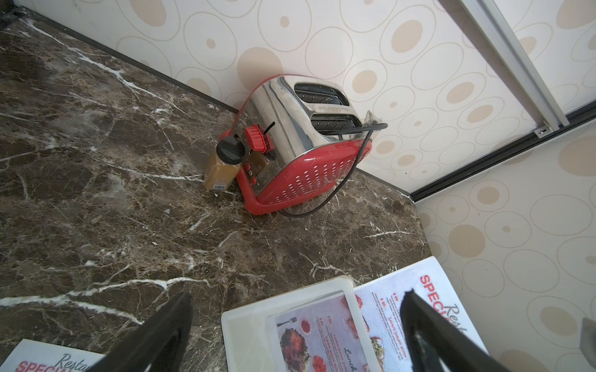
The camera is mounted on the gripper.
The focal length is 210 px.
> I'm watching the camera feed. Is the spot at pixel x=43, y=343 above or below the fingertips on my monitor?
below
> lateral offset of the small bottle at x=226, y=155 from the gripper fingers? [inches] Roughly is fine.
left by 4in
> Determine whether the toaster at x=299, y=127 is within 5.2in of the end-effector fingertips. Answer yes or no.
no
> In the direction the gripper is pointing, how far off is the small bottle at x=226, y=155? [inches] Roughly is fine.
~10in
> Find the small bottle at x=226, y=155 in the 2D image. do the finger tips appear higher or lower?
lower
